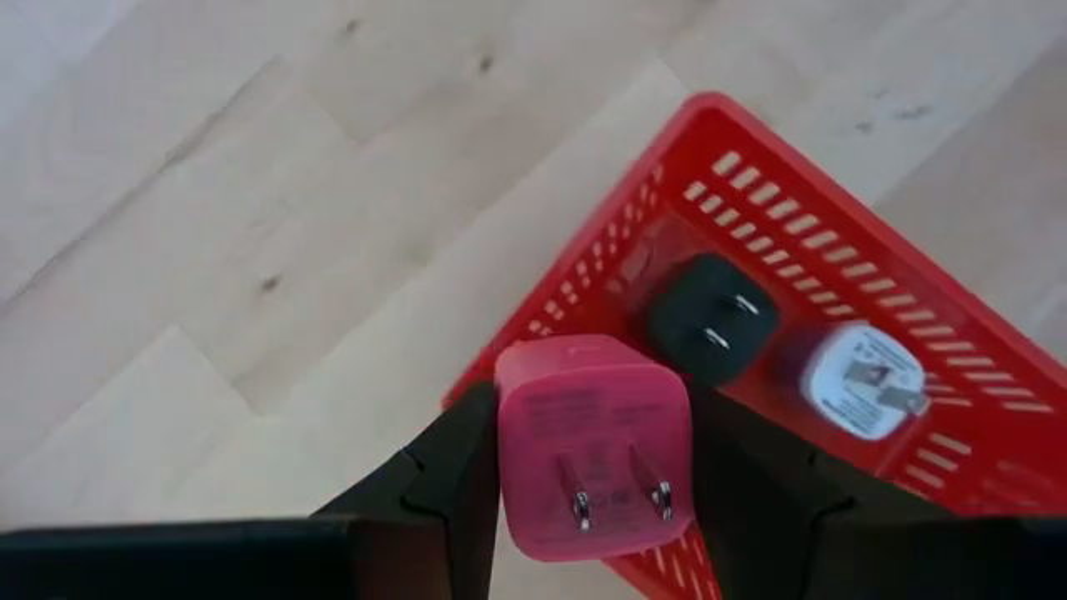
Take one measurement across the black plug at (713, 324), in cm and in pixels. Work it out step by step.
True span ≈ 3.4 cm
Opposite edges: (667, 284), (753, 359)
Span in pixels = √((753 - 667)² + (359 - 284)²) = 114 px
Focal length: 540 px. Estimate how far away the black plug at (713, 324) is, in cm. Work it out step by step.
Depth = focal length · true span / span in pixels = 540 · 3.4 / 114 = 16.1 cm
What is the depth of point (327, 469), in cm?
19.7
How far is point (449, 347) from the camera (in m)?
0.20
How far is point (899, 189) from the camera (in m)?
0.20
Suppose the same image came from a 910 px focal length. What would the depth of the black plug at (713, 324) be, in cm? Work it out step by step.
Depth = focal length · true span / span in pixels = 910 · 3.4 / 114 = 27.1 cm
